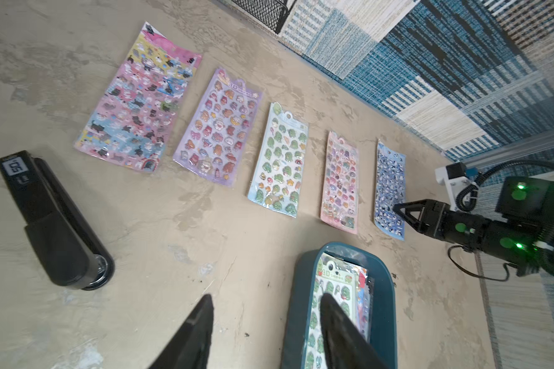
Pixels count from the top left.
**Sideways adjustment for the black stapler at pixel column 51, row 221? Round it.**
19 centimeters to the left, roughly.

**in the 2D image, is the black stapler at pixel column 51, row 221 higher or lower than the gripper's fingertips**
In the 2D image, the black stapler at pixel column 51, row 221 appears higher than the gripper's fingertips.

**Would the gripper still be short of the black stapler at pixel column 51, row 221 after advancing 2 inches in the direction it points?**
Yes.

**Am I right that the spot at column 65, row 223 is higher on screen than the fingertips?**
Yes.

